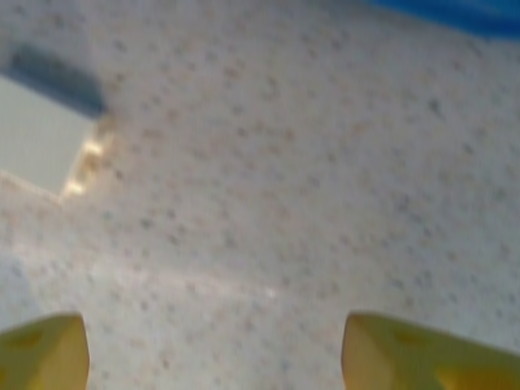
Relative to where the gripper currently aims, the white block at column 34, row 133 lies 5.9cm to the left and 0.3cm up.
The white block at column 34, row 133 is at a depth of 16.7cm.
